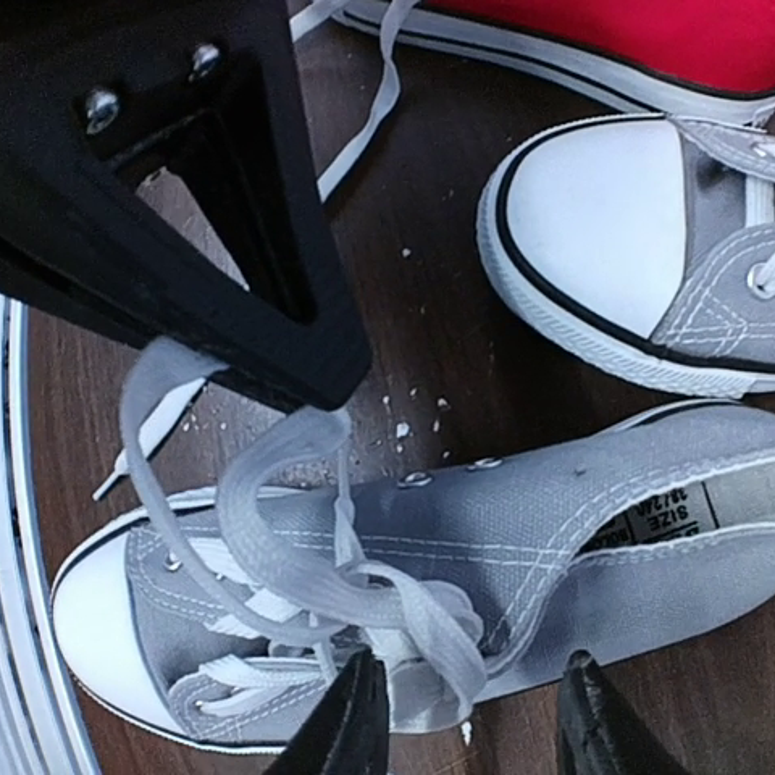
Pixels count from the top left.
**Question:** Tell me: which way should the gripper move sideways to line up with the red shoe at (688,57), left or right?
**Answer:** right

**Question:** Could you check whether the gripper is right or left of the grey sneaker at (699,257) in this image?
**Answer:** left

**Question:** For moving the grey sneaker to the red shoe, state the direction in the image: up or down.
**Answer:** up

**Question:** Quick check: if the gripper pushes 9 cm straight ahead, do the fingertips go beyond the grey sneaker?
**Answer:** yes

